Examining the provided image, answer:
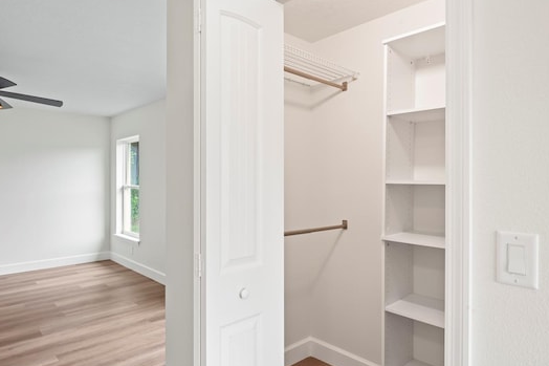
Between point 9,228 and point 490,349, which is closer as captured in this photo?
point 490,349

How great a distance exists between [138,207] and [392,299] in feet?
14.2

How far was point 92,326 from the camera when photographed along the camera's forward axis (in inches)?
131

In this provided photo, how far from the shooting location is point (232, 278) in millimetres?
1313

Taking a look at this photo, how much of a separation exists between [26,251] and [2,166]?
1.32m

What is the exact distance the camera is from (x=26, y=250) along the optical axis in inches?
206

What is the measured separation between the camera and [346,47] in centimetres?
251

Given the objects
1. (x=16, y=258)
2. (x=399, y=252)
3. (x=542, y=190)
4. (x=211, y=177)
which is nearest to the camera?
(x=542, y=190)

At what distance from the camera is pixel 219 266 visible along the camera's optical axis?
1.27 meters

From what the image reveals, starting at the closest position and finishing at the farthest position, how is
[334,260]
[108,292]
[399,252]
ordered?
[399,252] → [334,260] → [108,292]

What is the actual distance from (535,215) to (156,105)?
482cm

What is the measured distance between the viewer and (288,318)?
2504mm

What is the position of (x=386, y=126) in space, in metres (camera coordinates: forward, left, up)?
(1.95, -0.60, 0.31)

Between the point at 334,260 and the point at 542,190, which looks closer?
the point at 542,190

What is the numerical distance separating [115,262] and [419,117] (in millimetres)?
5486

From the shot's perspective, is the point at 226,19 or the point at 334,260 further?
the point at 334,260

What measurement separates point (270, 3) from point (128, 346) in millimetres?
2834

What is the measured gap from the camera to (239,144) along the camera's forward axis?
1360 millimetres

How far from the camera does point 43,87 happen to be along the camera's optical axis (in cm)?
411

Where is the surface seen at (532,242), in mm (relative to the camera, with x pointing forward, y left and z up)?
(796, -560, -130)

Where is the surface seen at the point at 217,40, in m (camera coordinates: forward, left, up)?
(1.26, 0.21, 0.51)

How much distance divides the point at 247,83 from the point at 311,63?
1124 millimetres

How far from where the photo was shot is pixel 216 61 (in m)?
1.25
